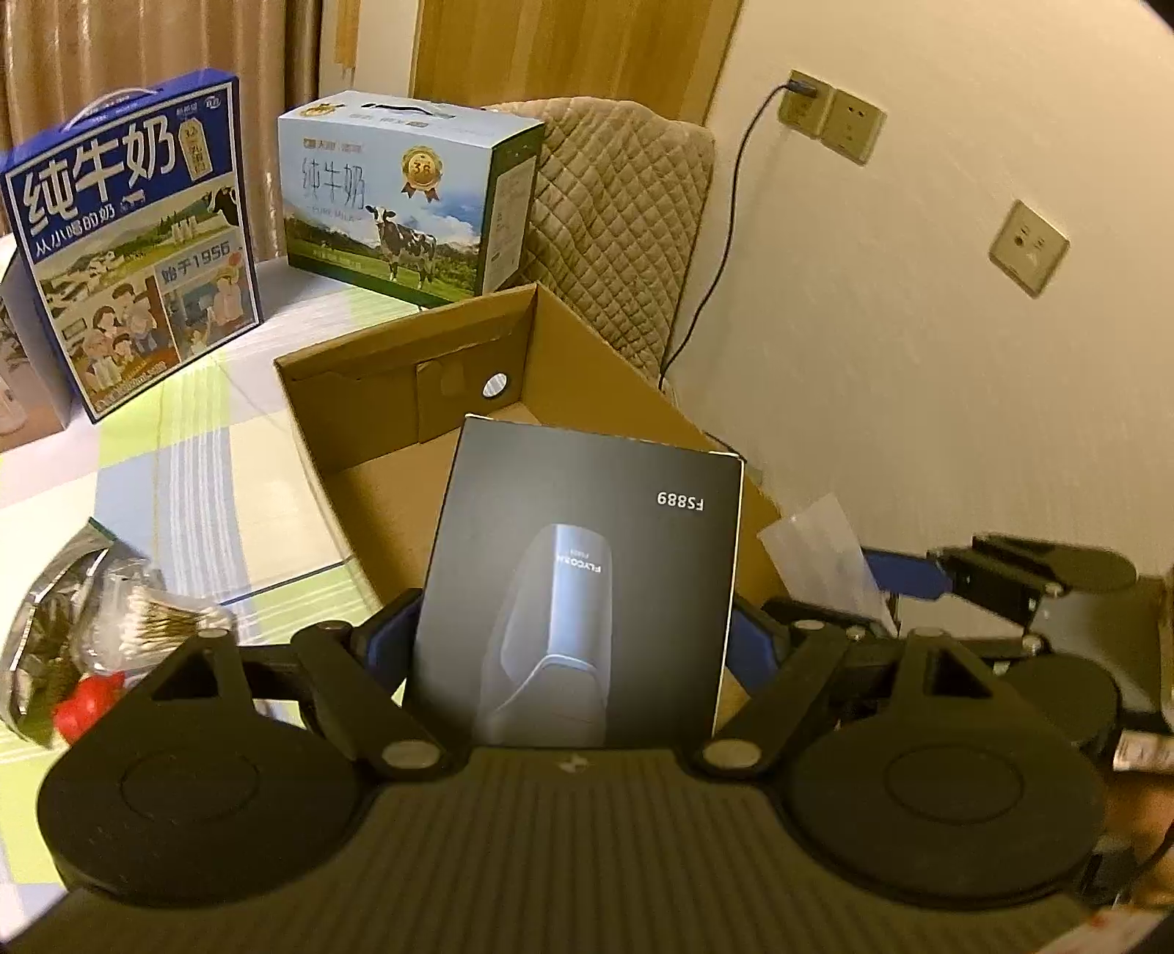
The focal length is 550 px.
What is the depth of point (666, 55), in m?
0.652
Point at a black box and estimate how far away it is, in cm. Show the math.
Location: (580, 584)
Edges: (428, 573), (728, 618)
Size in the image = √((728 − 428)² + (618 − 573)²) = 303 px
Actual size ≈ 7.5 cm
Depth = focal length × actual size ÷ size in the image = 550 × 7.5 ÷ 303 = 13.6 cm
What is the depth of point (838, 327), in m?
0.734
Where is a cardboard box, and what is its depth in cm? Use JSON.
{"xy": [405, 197], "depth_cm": 48.6}
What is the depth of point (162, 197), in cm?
33.2
